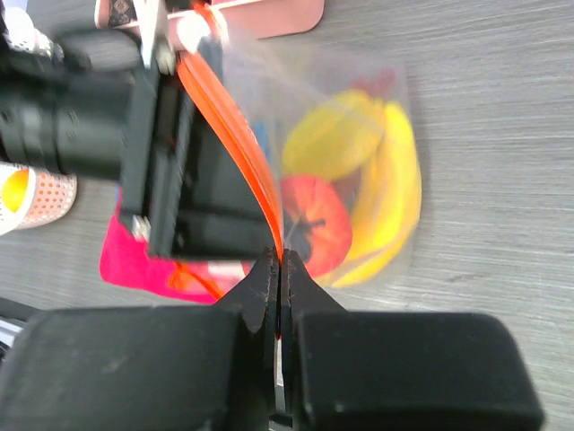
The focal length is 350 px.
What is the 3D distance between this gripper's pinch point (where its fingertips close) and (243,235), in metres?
0.04

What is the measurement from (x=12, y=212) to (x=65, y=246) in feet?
0.30

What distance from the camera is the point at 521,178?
32.1 cm

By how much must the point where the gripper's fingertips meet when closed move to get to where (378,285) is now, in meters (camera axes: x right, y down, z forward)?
(0.096, 0.056, 0.217)

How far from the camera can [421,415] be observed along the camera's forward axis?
0.03m

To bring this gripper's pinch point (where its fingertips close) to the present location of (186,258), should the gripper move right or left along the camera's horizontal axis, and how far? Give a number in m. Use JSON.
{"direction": "left", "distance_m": 0.047}

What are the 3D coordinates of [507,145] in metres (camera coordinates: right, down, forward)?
(0.206, -0.065, 0.328)

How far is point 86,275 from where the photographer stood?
1.808ft

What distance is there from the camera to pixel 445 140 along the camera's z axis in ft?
1.15

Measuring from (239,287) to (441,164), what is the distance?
1.020ft

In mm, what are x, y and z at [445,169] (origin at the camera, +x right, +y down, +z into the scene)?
(156, -46, 348)

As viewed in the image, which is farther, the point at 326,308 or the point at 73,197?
the point at 73,197

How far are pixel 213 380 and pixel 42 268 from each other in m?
0.70

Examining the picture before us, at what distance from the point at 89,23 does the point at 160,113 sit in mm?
599

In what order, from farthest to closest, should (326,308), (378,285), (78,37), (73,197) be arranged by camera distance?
(78,37) → (73,197) → (378,285) → (326,308)

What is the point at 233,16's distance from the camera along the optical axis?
0.40 metres

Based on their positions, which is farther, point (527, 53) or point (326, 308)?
point (527, 53)

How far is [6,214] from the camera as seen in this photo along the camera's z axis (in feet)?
1.89

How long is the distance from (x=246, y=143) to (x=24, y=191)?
1.836ft

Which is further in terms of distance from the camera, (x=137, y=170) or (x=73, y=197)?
(x=73, y=197)

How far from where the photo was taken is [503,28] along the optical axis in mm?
337

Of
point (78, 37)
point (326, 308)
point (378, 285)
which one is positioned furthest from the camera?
point (78, 37)

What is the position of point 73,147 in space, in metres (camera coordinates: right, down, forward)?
(-0.104, -0.033, 0.168)

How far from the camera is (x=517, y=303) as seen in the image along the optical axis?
1.029ft

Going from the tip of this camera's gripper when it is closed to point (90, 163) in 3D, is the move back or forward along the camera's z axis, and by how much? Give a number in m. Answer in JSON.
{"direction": "forward", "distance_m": 0.025}

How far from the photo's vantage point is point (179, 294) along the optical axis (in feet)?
1.40
